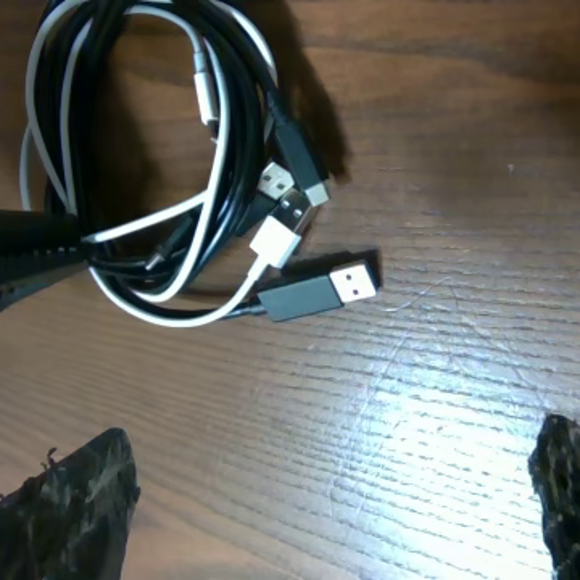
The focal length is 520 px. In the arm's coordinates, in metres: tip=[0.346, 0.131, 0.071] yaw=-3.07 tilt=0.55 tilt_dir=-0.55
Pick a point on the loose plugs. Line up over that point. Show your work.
Loose plugs: pixel (319, 290)
Going straight down, the gripper lands at: (436, 370)
Offset right in the image ≈ -0.037 m
Offset up in the image ≈ 0.025 m
Image right, in the arm's axes = (cos(yaw), sin(yaw)) = (cos(-3.07), sin(-3.07)) = (-0.997, -0.072)
Image up, in the arm's axes = (-sin(yaw), cos(yaw)) = (0.072, -0.997)
Move = offset right · image right + offset up · image up = -0.037 · (-0.997, -0.072) + 0.025 · (0.072, -0.997) = (0.039, -0.022) m
Goal = tip + move = (0.346, 0.131) + (0.039, -0.022) = (0.385, 0.109) m
Length of the move = √(0.039² + (-0.022)²) = 0.045 m
Lined up to begin with (within 0.02 m)? 0.045 ≥ 0.02, so no
